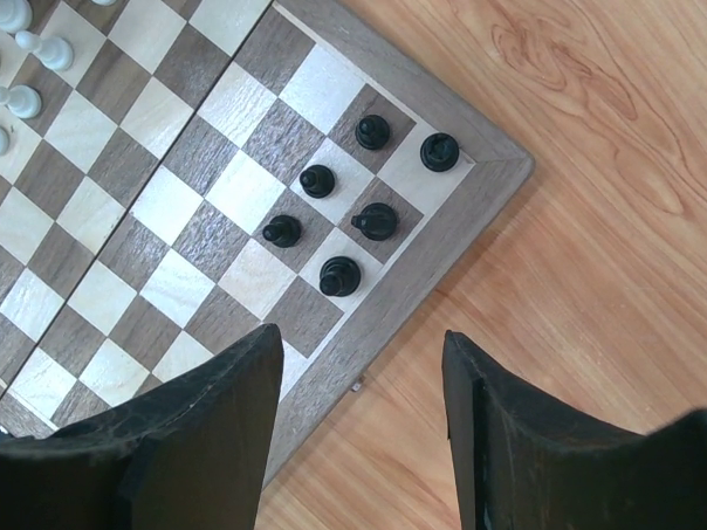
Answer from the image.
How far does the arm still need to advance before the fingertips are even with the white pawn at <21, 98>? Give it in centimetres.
14.5
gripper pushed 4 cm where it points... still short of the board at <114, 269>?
yes
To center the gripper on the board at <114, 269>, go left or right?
left
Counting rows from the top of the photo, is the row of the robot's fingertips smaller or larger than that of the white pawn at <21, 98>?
larger
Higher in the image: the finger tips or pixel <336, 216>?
pixel <336, 216>
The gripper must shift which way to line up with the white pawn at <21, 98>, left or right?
left
